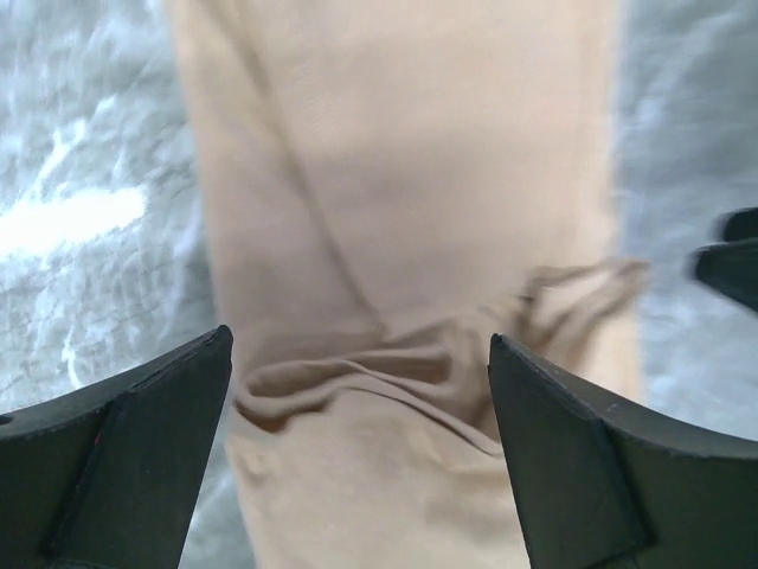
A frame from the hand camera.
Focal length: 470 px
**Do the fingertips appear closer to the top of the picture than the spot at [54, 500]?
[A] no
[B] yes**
B

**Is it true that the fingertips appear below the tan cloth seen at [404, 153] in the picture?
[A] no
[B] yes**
B

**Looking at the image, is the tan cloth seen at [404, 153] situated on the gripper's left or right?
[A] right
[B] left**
A

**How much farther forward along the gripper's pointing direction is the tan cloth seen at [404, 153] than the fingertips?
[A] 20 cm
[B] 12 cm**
B

